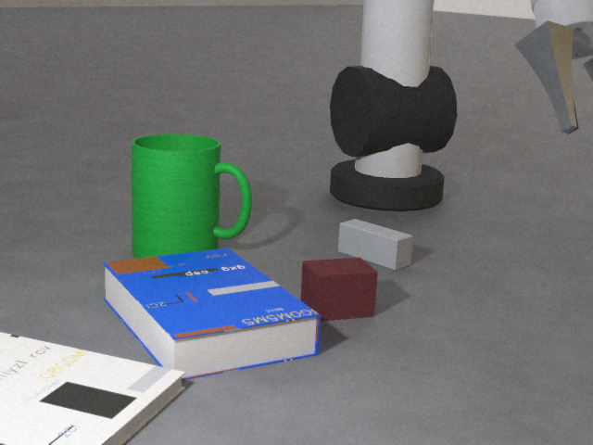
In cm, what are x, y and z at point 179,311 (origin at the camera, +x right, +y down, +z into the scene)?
(-8.7, 6.6, 66.9)

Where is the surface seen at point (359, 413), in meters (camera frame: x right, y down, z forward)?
(0.042, 0.127, 0.599)

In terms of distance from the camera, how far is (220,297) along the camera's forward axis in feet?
2.295

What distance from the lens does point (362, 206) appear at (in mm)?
1093

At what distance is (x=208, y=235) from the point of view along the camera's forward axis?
0.873m

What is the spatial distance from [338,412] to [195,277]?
0.196 m

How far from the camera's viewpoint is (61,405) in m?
0.565

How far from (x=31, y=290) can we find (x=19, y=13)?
3.476 m

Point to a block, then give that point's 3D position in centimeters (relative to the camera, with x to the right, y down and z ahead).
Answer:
(375,244), at (7.8, 2.2, 88.8)

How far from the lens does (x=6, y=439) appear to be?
1.716 ft

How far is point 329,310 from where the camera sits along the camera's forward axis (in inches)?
29.40

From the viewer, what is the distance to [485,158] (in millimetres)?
1409

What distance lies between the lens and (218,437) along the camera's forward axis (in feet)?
1.840

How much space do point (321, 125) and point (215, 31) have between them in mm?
1973

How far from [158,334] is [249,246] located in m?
0.291

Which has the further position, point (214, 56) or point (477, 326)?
point (214, 56)

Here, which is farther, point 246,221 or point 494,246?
point 494,246

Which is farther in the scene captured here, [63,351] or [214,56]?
[214,56]
